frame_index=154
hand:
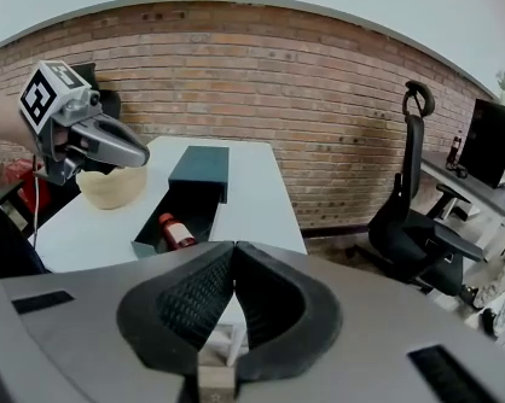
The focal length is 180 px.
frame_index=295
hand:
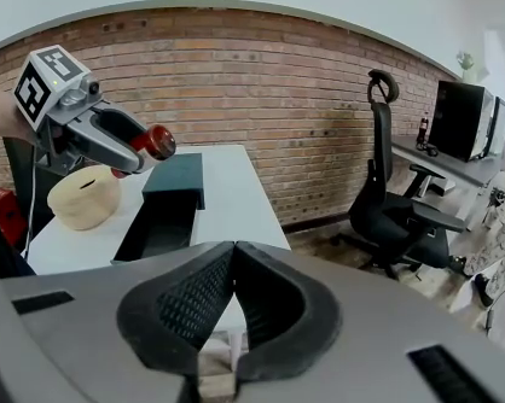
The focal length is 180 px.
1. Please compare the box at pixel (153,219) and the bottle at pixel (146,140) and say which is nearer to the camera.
Of the box at pixel (153,219) and the bottle at pixel (146,140), nearest the camera position is the bottle.
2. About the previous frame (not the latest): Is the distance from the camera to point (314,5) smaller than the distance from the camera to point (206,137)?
yes
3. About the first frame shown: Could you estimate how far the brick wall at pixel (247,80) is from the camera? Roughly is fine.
The brick wall at pixel (247,80) has a depth from the camera of 77 centimeters.
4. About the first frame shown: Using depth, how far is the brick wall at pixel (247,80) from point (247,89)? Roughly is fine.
The brick wall at pixel (247,80) and point (247,89) are 5 centimeters apart.
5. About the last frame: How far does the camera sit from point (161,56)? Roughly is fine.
Point (161,56) is at a depth of 62 centimeters.
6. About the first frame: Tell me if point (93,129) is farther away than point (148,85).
no
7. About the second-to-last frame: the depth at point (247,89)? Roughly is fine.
The distance from the camera to point (247,89) is 80 centimeters.
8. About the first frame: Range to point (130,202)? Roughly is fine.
The z-distance from the camera to point (130,202) is 43 centimeters.
